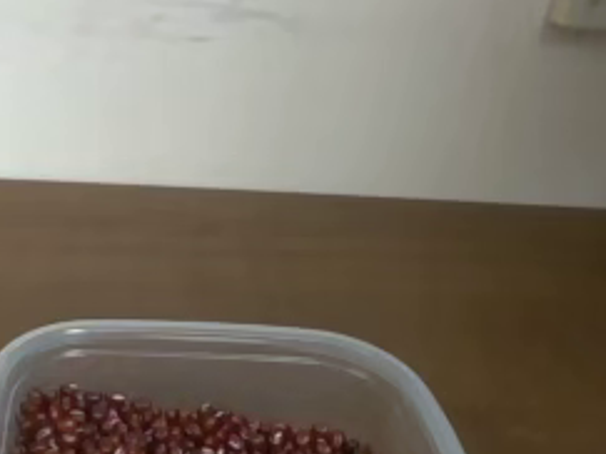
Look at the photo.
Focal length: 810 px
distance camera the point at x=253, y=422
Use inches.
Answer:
12.8 in from the camera.
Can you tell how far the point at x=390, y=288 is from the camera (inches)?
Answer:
Its depth is about 21.1 in.
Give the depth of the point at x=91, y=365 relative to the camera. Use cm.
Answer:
I'd say 30.4 cm.
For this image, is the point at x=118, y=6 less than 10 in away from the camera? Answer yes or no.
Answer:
No
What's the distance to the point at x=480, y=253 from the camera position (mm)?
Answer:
It's about 605 mm away.
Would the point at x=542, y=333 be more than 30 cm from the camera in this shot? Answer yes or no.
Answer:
Yes
